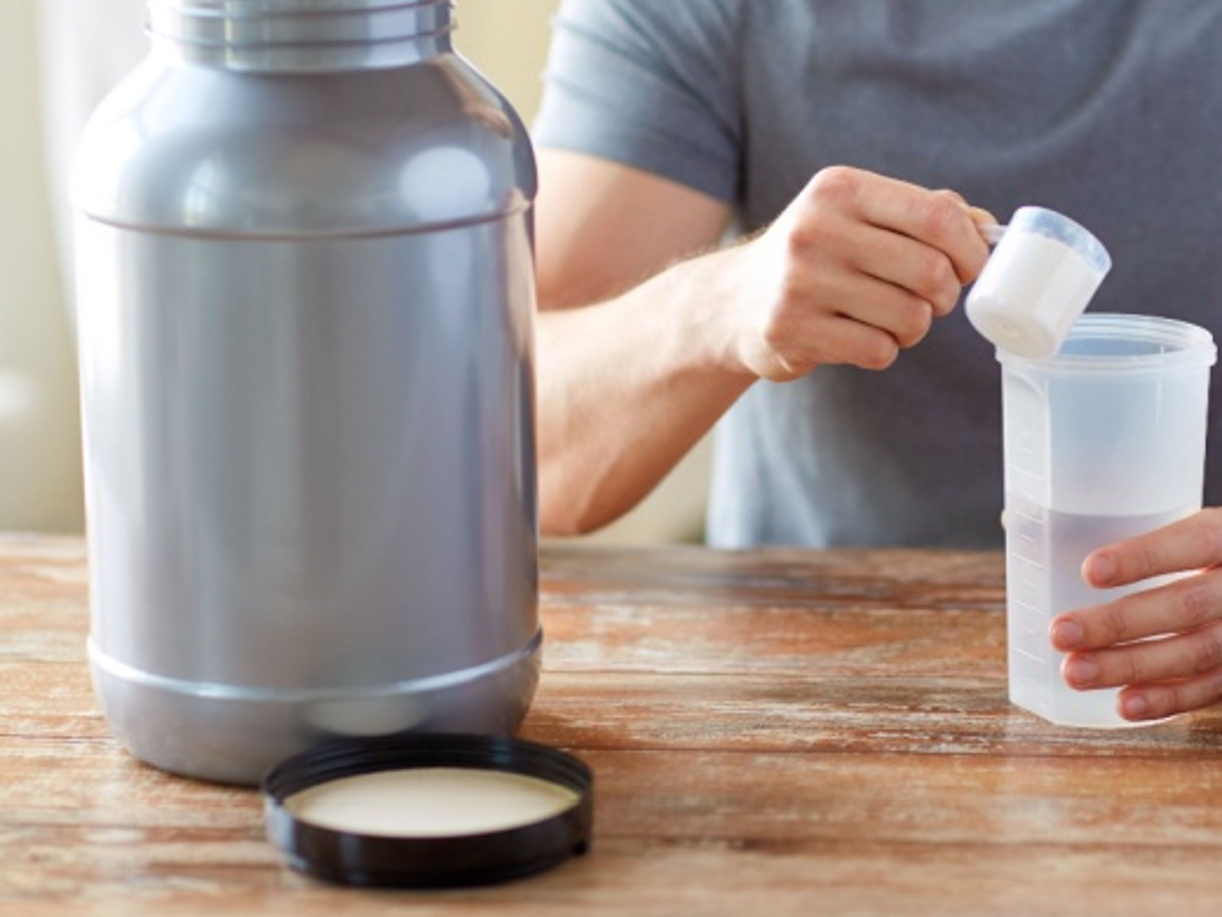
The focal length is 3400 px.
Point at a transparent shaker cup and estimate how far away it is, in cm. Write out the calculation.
Pixel: (1091, 479)
Edges: (1030, 709), (1138, 320)
Apparent size = sqrt((1138 - 1030)^2 + (709 - 320)^2) = 404 px
Actual size ≈ 18.2 cm
Distance from the camera = focal length * actual size / apparent size = 3400 * 18.2 / 404 = 153.2 cm
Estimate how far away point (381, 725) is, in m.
1.43
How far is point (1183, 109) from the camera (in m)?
2.12
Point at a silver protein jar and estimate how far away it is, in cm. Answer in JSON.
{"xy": [306, 376], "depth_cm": 138.1}
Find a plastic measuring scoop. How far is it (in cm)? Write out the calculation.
Pixel: (1035, 282)
Edges: (998, 348), (1068, 219)
Apparent size = sqrt((1068 - 998)^2 + (348 - 219)^2) = 147 px
Actual size ≈ 6.2 cm
Distance from the camera = focal length * actual size / apparent size = 3400 * 6.2 / 147 = 143.4 cm
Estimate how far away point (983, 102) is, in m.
2.10
